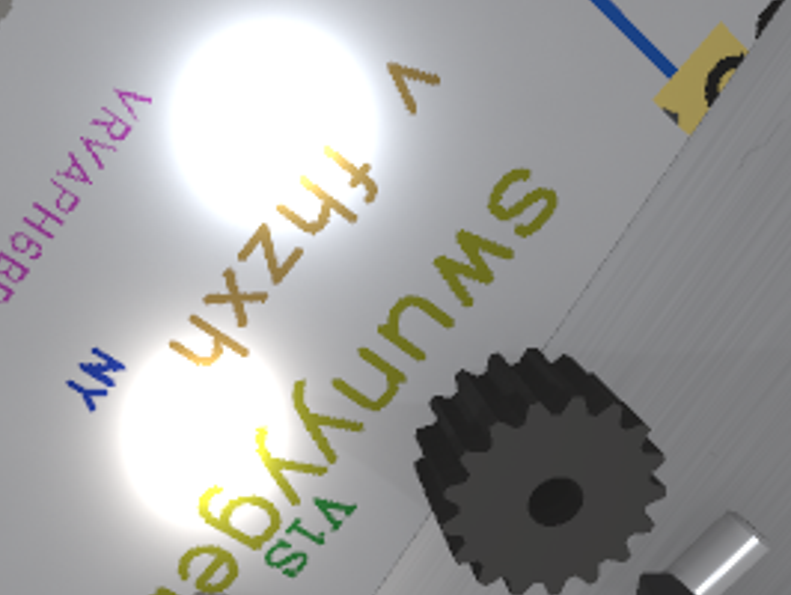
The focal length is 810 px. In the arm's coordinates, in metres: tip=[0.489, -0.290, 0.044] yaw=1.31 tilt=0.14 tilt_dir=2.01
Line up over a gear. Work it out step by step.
Gear: at (533, 450)
Where the gripper would land: (217, 365)
Error right in the picture: about 0.058 m
Error up in the picture: about -0.010 m
Picture right, in the arm's axes = (cos(yaw), sin(yaw)) = (cos(1.31), sin(1.31)) = (0.258, 0.966)
Picture up, in the arm's axes = (-sin(yaw), cos(yaw)) = (-0.966, 0.258)
Move = error right * picture right + error up * picture up = 0.058 * (0.258, 0.966) + (-0.010) * (-0.966, 0.258) = (0.025, 0.053) m
New position = tip + move = (0.489, -0.290) + (0.025, 0.053) = (0.514, -0.237) m
Length of the move = sqrt(0.025^2 + 0.053^2) = 0.059 m
Lined up before moving (within 0.02 m)? 0.059 >= 0.02, so no
